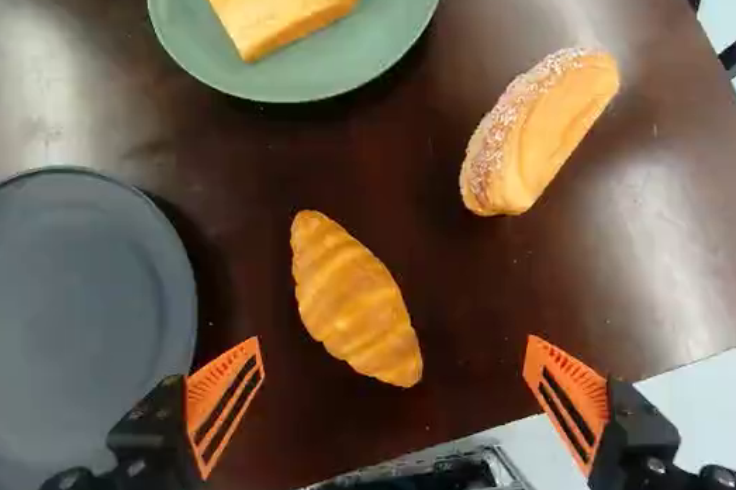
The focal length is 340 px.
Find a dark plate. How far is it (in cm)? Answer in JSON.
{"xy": [55, 321], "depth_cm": 25.6}
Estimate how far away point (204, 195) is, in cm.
27.2
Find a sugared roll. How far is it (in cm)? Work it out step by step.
Pixel: (539, 135)
Opposite edges: (497, 100), (570, 155)
Size in pixels = √((570 - 497)² + (155 - 100)²) = 91 px
Real size ≈ 6.0 cm
Depth = focal length × real size / size in pixels = 340 × 6.0 / 91 = 22.4 cm
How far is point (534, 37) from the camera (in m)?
0.283
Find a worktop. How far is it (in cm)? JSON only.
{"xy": [472, 286], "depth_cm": 25.5}
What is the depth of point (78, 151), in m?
0.280
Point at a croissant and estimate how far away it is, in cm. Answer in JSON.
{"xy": [356, 300], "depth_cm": 21.1}
